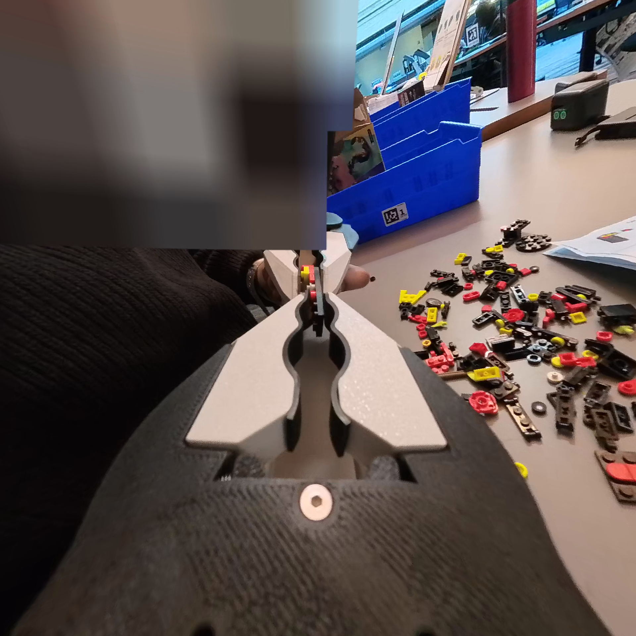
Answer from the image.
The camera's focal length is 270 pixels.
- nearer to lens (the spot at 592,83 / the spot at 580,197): the spot at 580,197
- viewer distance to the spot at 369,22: 4480 millimetres
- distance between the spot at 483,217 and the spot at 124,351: 465 millimetres
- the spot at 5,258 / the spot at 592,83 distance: 814 millimetres
